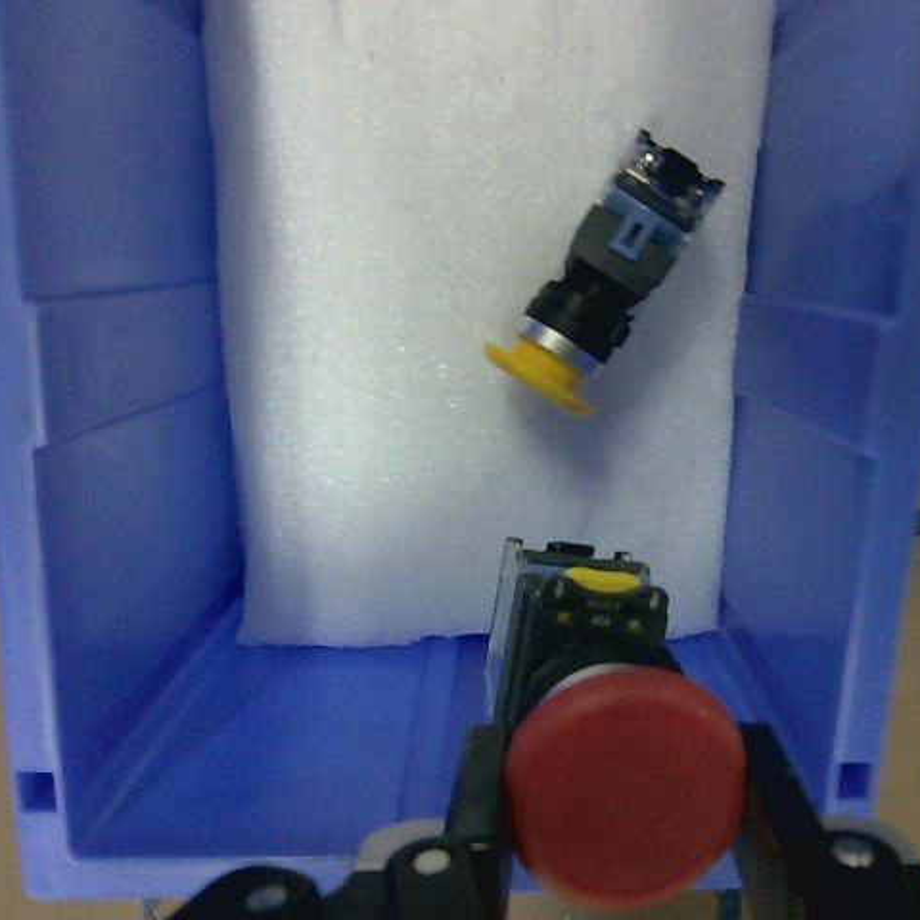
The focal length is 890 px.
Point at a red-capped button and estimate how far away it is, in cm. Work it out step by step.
Location: (625, 775)
Endpoints: (511, 804), (745, 775)
Size in the image = sqrt((745 - 511)^2 + (804 - 775)^2) = 236 px
Real size ≈ 3.4 cm
Depth = focal length * real size / size in the image = 890 * 3.4 / 236 = 12.8 cm
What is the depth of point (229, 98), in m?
0.265
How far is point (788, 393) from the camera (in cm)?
25.5
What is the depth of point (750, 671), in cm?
28.1
